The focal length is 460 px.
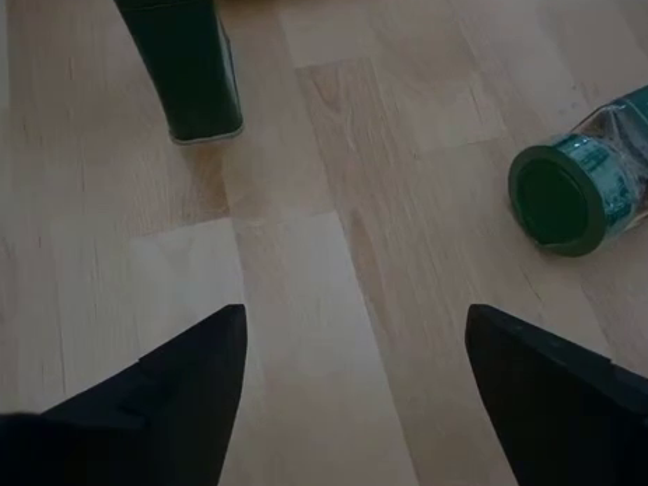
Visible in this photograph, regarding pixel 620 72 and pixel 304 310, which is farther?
pixel 620 72

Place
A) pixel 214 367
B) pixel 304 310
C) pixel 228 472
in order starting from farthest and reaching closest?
pixel 304 310, pixel 228 472, pixel 214 367

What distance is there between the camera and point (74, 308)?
0.552 ft

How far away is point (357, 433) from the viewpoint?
159 mm

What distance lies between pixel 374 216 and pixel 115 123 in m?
0.12

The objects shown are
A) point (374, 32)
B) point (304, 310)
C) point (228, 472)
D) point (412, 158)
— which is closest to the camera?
point (228, 472)

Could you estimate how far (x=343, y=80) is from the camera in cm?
21.4

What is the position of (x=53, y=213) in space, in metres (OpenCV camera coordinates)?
(-0.110, -0.012, 0.181)

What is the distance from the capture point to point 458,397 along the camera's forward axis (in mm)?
166

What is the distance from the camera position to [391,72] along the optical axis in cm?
21.8

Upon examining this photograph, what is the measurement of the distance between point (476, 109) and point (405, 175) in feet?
0.17

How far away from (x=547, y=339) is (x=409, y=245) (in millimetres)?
104

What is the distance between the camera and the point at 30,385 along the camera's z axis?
0.516 ft

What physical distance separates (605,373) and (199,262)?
5.60 inches

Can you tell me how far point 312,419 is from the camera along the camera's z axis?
6.29 inches

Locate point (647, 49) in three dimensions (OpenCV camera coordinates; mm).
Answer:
(164, -98, 233)

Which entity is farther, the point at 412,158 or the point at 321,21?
the point at 321,21

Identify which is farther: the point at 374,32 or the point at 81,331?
the point at 374,32

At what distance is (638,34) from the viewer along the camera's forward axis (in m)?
0.24

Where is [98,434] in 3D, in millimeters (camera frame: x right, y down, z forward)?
(-24, 20, 46)

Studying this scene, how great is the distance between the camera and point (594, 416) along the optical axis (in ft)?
0.21

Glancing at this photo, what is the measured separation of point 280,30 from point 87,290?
0.495ft

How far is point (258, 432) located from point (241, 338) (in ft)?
0.25
